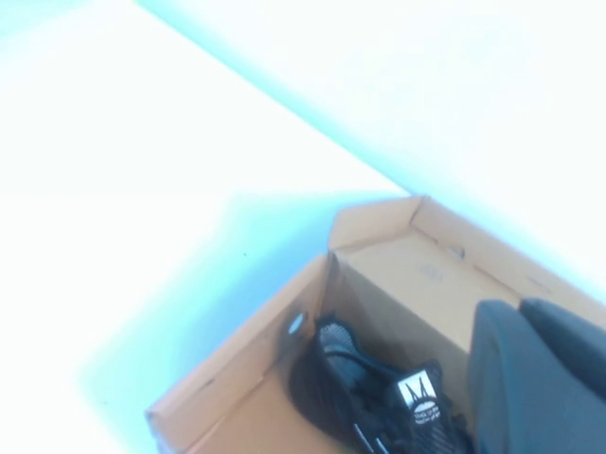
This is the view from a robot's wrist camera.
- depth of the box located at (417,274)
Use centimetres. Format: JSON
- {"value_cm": 56.4}
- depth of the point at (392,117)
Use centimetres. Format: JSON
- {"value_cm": 70.0}
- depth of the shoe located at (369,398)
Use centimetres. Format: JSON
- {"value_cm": 48.2}
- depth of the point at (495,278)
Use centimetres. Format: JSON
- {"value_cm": 65.4}
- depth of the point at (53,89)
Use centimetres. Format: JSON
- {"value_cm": 84.1}
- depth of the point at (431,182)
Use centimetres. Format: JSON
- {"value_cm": 71.7}
